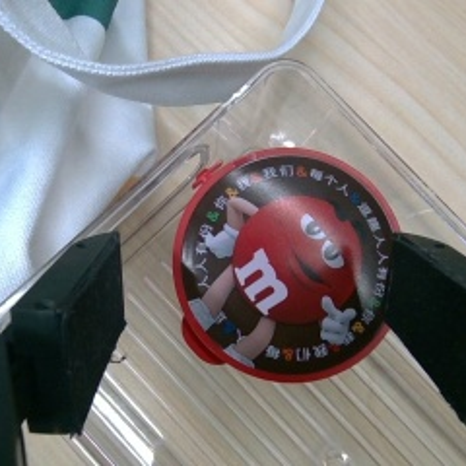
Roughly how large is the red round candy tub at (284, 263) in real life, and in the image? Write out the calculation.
Physical size ≈ 6.1 cm
Edge pixels: (269, 379), (295, 148)
Apparent size = √((295 - 269)² + (379 - 148)²) = 232 px
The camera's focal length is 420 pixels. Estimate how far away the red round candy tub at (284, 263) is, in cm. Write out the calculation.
Depth = focal length · physical size / apparent size = 420 · 6.1 / 232 = 11.0 cm
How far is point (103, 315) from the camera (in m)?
0.083
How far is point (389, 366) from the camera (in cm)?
18.9
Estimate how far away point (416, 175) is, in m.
0.203
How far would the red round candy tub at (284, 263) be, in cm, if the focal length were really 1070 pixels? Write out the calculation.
Depth = focal length · physical size / apparent size = 1070 · 6.1 / 232 = 28.1 cm
